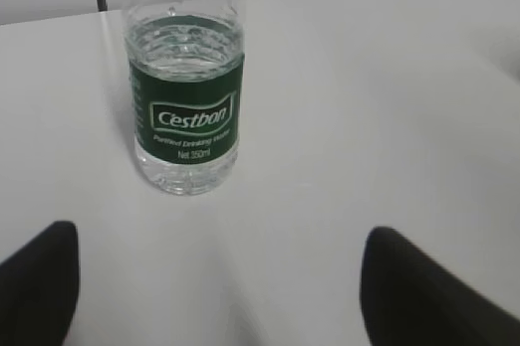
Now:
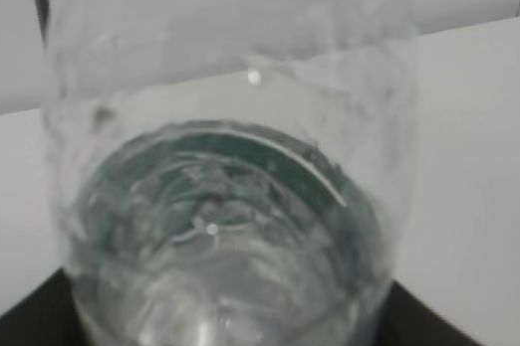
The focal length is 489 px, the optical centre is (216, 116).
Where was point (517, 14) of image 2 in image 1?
out of view
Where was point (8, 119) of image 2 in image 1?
[69, 19]
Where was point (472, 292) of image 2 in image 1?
[326, 112]
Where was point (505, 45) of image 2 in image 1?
out of view
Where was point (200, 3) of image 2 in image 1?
out of view
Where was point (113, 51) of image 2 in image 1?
out of view
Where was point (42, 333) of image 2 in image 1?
on the gripper
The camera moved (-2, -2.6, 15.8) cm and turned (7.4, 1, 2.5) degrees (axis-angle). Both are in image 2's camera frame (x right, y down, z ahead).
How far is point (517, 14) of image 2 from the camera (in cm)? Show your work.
Match in image 1: out of view, so can't triangulate
Depth by eye ~ 44.8 cm
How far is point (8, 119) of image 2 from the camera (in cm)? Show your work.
Match in image 1: (69, 19)
Lens distortion: small
Without the rotation = (69, 19) rotated by (-7.4, -1, -2.5) degrees = (59, 90)
Shift in x = 59 - 8 = 51 px
Pixels from centre = 59 - 216 = -157 px
Depth = (focal length * move right - pixels from centre * move ahead) / shift = (489 * (-2) - (-157) * 15.8) / 51 = (-978 - (-2480.6)) / 51 = 1502.6 / 51 = 29.5 cm
